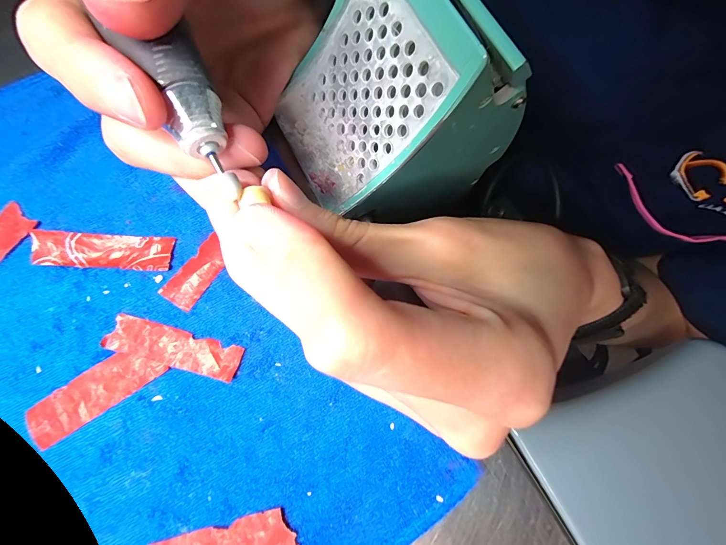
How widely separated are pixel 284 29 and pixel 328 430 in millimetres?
182

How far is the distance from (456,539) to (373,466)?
45 mm

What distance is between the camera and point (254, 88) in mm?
147

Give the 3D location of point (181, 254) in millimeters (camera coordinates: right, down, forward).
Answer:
(-86, -9, 153)

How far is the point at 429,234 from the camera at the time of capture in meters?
0.104

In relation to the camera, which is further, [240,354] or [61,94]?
[61,94]

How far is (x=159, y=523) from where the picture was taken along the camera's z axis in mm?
130

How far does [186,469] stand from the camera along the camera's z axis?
0.442 feet

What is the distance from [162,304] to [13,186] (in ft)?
0.304

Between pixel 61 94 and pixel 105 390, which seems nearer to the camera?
pixel 105 390

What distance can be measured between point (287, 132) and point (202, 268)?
78 mm

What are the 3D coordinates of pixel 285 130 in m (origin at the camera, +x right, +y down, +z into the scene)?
(-0.039, -0.072, 0.162)

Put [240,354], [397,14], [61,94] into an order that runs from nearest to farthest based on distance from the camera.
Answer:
1. [397,14]
2. [240,354]
3. [61,94]

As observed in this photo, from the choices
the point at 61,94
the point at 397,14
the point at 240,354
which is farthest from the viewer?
the point at 61,94

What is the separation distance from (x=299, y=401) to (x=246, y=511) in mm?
46

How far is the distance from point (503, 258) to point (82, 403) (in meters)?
0.180

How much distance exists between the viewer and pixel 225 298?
150mm

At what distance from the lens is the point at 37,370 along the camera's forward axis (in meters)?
0.141

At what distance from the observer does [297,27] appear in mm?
152

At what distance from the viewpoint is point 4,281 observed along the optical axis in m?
0.150

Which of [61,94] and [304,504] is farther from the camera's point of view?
[61,94]

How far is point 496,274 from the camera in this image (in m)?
0.103

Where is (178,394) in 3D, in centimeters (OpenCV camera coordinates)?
(-8.1, 5.3, 14.1)
